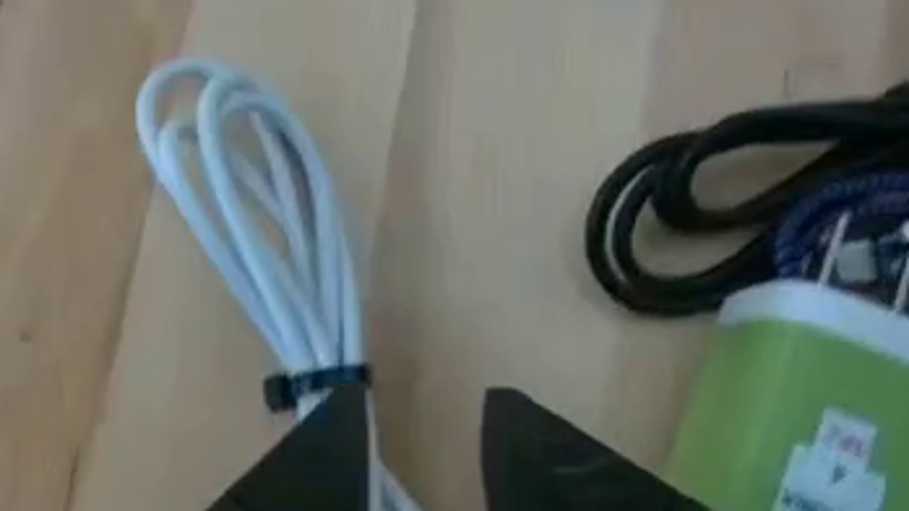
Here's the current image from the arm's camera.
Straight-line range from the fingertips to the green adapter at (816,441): 2.3 in.
